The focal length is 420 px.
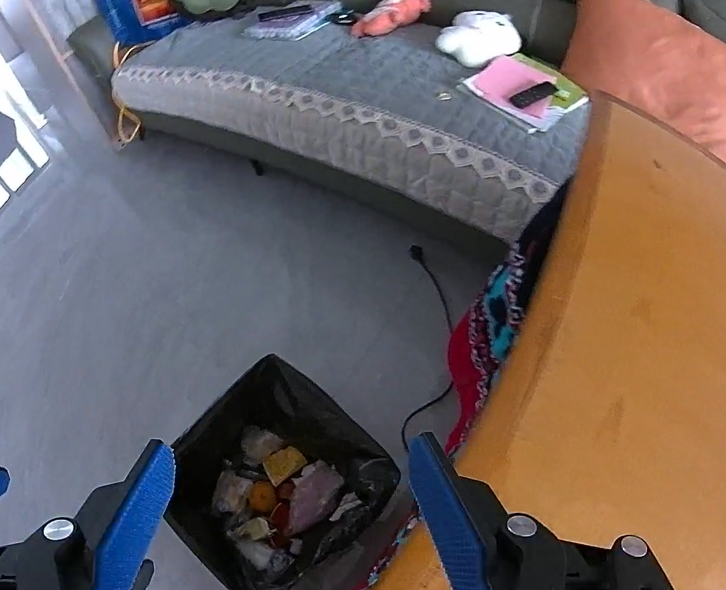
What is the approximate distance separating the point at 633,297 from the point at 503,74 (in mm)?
758

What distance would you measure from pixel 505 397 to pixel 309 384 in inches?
21.34

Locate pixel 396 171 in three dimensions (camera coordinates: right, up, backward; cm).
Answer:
(7.2, 24.5, -81.1)

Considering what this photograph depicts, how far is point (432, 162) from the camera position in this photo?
0.747 meters

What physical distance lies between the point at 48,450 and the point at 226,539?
61.7 cm

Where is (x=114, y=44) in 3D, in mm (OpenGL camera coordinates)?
(-810, 919, -1089)

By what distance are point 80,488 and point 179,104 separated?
1.090m

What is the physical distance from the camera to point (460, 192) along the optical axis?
2.482 ft

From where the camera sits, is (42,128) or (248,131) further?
(42,128)

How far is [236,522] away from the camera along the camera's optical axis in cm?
73.2

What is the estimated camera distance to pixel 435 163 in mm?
744

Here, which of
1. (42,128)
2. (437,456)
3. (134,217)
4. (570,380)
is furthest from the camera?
(42,128)

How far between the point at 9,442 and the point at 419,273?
51.22 inches

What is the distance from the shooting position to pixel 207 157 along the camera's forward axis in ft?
4.581

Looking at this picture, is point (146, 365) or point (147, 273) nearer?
point (146, 365)

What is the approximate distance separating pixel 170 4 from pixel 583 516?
5.473ft

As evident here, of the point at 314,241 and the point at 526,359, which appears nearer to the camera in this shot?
the point at 526,359

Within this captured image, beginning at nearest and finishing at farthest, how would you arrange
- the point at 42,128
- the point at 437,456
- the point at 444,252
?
1. the point at 437,456
2. the point at 444,252
3. the point at 42,128

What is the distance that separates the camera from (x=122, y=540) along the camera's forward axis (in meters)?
0.064

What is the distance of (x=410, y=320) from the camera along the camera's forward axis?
102.1 centimetres

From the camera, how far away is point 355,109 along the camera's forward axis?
787mm

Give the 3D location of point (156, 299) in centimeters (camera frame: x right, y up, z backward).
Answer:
(-58.3, -0.3, -109.2)

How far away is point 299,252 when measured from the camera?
1.145 meters
